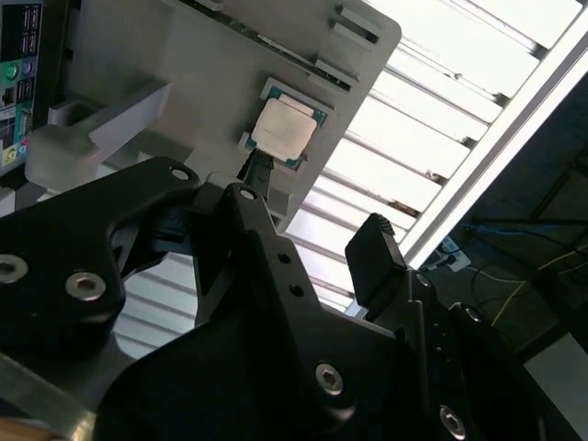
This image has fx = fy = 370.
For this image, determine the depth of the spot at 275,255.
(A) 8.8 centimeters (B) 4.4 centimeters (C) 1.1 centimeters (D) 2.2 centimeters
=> A
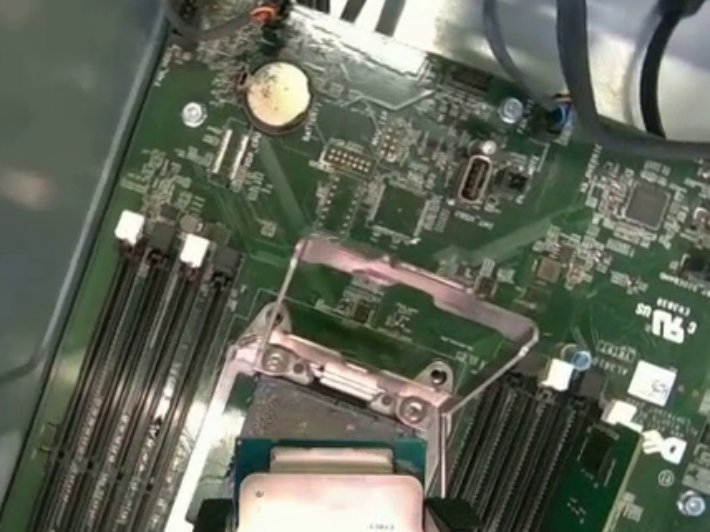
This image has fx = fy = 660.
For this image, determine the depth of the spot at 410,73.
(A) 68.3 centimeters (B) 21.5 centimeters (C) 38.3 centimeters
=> B
